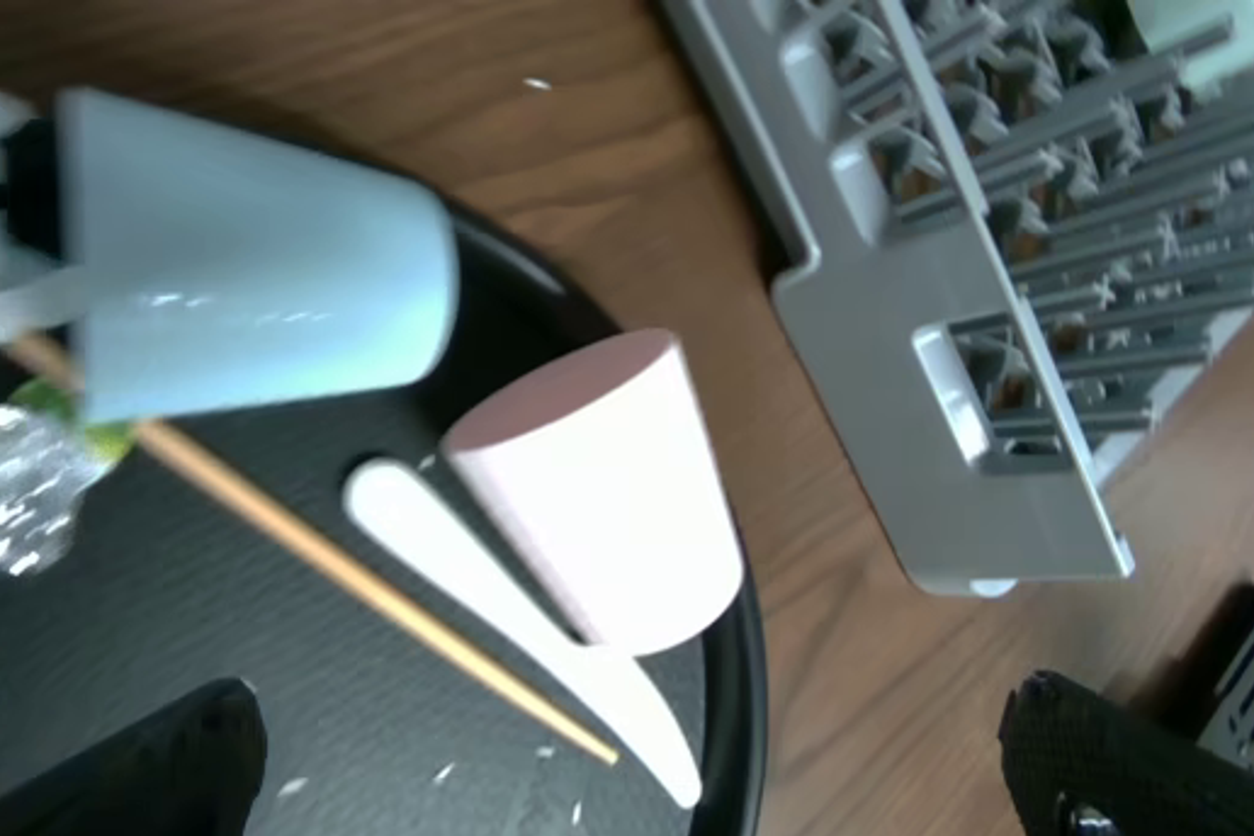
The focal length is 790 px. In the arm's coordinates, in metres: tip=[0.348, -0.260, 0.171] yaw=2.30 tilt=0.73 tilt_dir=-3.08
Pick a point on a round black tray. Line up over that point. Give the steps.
Round black tray: at (10, 667)
Spot straight below the gripper: (360, 589)
Gap right in the image ≈ -0.087 m
Gap up in the image ≈ -0.018 m
Image right, in the arm's axes = (cos(yaw), sin(yaw)) = (cos(2.30), sin(2.30)) = (-0.666, 0.746)
Image up, in the arm's axes = (-sin(yaw), cos(yaw)) = (-0.746, -0.666)
Move = gap right × image right + gap up × image up = -0.087 × (-0.666, 0.746) + (-0.018) × (-0.746, -0.666) = (0.071, -0.053) m
Goal = tip + move = (0.348, -0.260) + (0.071, -0.053) = (0.419, -0.313) m
Length of the move = √(0.071² + (-0.053)²) = 0.089 m
Already lined up (within 0.02 m)? 0.089 ≥ 0.02, so no
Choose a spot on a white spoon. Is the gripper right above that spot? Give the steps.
White spoon: at (394, 506)
Spot straight below the gripper: (360, 589)
Gap right in the image ≈ 0.009 m
Gap up in the image ≈ 0.025 m
Image right, in the arm's axes = (cos(yaw), sin(yaw)) = (cos(2.30), sin(2.30)) = (-0.666, 0.746)
Image up, in the arm's axes = (-sin(yaw), cos(yaw)) = (-0.746, -0.666)
Move = gap right × image right + gap up × image up = 0.009 × (-0.666, 0.746) + 0.025 × (-0.746, -0.666) = (-0.025, -0.010) m
Goal = tip + move = (0.348, -0.260) + (-0.025, -0.010) = (0.323, -0.270) m
Length of the move = √((-0.025)² + (-0.010)²) = 0.027 m
Lined up (within 0.02 m)? 0.027 ≥ 0.02, so no
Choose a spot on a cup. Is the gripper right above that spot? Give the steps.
Cup: at (577, 453)
Spot straight below the gripper: (360, 589)
Gap right in the image ≈ 0.044 m
Gap up in the image ≈ 0.040 m
Image right, in the arm's axes = (cos(yaw), sin(yaw)) = (cos(2.30), sin(2.30)) = (-0.666, 0.746)
Image up, in the arm's axes = (-sin(yaw), cos(yaw)) = (-0.746, -0.666)
Move = gap right × image right + gap up × image up = 0.044 × (-0.666, 0.746) + 0.040 × (-0.746, -0.666) = (-0.059, 0.006) m
Goal = tip + move = (0.348, -0.260) + (-0.059, 0.006) = (0.289, -0.254) m
Length of the move = √((-0.059)² + 0.006²) = 0.059 m
Lined up (within 0.02 m)? 0.059 ≥ 0.02, so no
